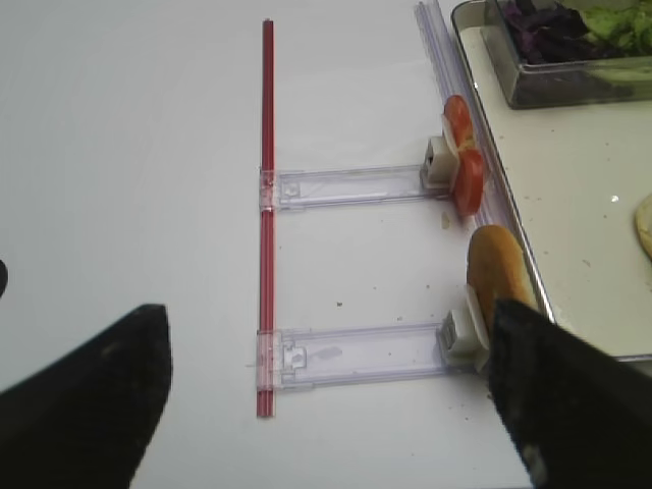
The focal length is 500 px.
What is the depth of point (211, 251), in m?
0.38
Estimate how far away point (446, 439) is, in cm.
30.2
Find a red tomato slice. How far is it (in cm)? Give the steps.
Position in the image: (470, 182)
Endpoints: (464, 216), (472, 148)
Size in pixels = √((472 − 464)² + (216 − 148)²) = 68 px
Physical size ≈ 4.8 cm
Distance from the camera = focal length × physical size ÷ size in pixels = 500 × 4.8 ÷ 68 = 35.3 cm
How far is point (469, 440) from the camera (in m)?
0.30
